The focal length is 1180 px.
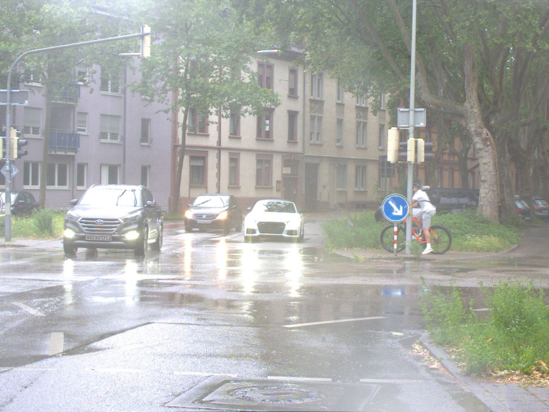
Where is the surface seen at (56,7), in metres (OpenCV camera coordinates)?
(-9.43, -8.50, 50.61)

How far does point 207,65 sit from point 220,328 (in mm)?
56278

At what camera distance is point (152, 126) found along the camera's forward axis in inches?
2767

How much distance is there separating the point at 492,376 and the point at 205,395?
236 centimetres

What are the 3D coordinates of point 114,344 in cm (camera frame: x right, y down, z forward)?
(-149, 128, 1091)

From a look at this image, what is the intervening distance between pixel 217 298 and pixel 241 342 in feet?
12.6

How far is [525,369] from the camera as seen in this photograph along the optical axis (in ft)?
31.0

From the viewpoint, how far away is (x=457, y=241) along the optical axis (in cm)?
3019

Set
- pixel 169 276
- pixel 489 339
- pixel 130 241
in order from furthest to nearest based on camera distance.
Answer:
pixel 130 241 → pixel 169 276 → pixel 489 339

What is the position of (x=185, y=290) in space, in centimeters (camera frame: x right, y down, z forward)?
(-123, 117, 1627)

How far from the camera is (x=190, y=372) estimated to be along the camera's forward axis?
367 inches

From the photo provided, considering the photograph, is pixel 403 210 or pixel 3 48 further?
pixel 3 48

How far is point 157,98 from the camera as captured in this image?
7070cm

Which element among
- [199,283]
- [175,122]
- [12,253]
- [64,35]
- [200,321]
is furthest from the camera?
[175,122]

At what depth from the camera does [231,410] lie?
7773mm

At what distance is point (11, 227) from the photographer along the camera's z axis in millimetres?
34976

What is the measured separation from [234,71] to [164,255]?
42.3 meters

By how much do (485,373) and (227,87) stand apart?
53282 millimetres

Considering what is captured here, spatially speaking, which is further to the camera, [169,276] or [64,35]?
[64,35]

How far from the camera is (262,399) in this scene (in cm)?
840

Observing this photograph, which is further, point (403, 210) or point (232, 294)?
point (403, 210)

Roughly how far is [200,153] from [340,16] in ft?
92.3

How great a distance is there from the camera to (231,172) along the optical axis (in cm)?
7763
